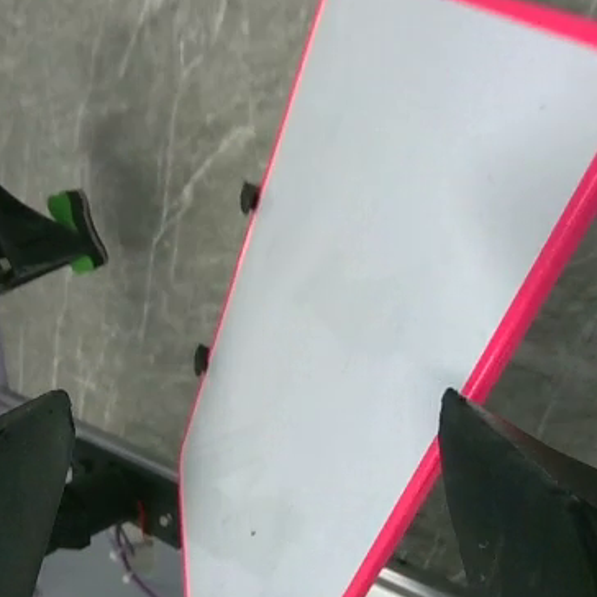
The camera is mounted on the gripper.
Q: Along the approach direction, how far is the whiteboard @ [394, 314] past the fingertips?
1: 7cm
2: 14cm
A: 1
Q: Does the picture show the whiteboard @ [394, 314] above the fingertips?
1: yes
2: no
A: 1
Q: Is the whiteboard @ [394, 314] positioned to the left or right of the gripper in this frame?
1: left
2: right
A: 2
